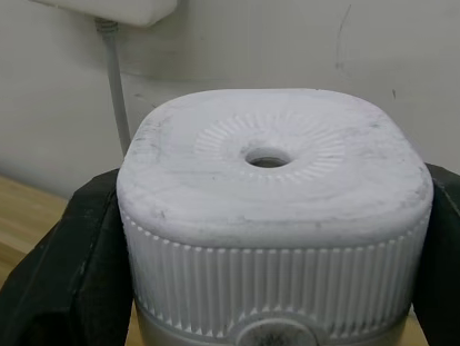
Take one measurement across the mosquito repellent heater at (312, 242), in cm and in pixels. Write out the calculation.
Physical size ≈ 5.1 cm
Edges: (127, 242), (423, 242)
Apparent size = 423 - 127 = 296 px
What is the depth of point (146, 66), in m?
0.25
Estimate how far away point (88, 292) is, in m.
0.06
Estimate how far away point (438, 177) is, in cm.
8.3
